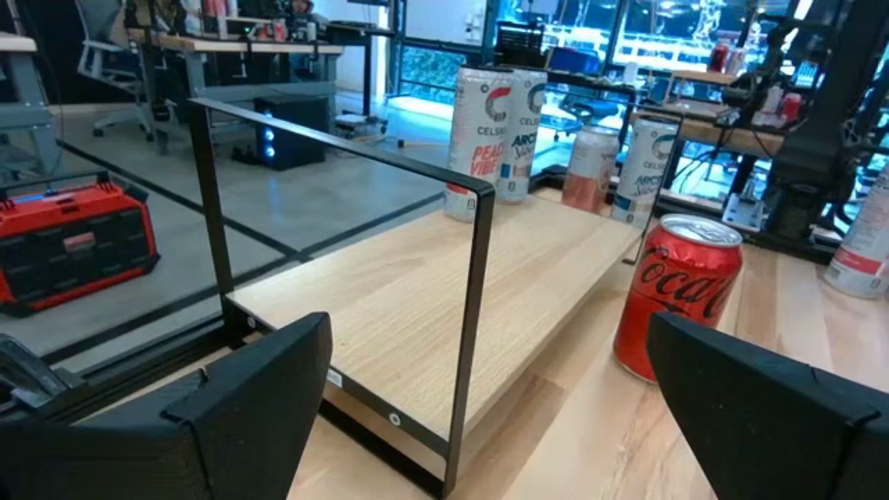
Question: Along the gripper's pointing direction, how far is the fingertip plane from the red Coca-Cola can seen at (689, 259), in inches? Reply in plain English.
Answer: The axial distance from the jaws to the red Coca-Cola can seen at (689, 259) is 7.7 inches.

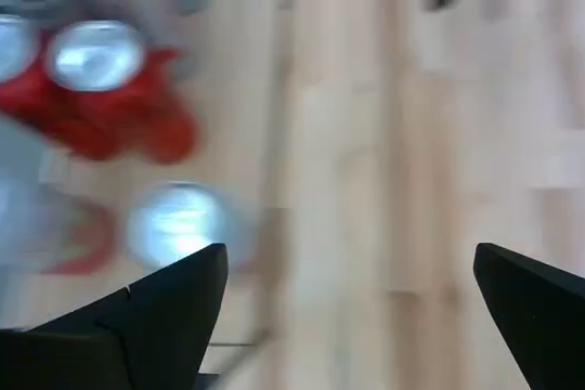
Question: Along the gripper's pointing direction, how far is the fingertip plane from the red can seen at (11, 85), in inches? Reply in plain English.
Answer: The axial distance from the jaws to the red can seen at (11, 85) is 5.8 inches.

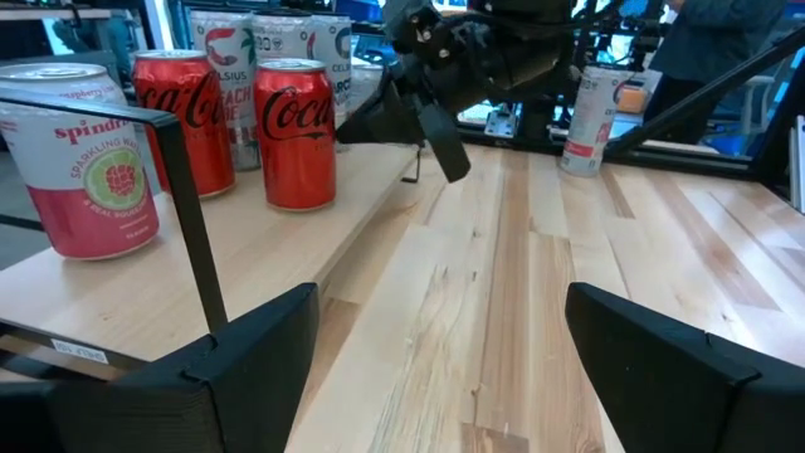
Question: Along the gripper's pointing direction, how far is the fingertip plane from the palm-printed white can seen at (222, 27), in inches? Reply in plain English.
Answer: The axial distance from the jaws to the palm-printed white can seen at (222, 27) is 12.3 inches.

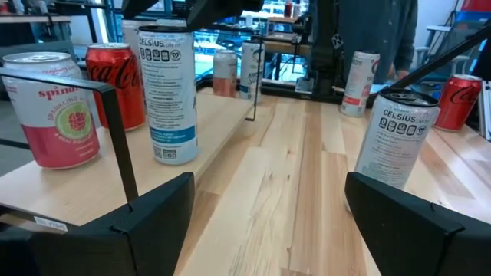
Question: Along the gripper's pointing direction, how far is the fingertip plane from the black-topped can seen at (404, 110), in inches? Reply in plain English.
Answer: The axial distance from the jaws to the black-topped can seen at (404, 110) is 5.5 inches.

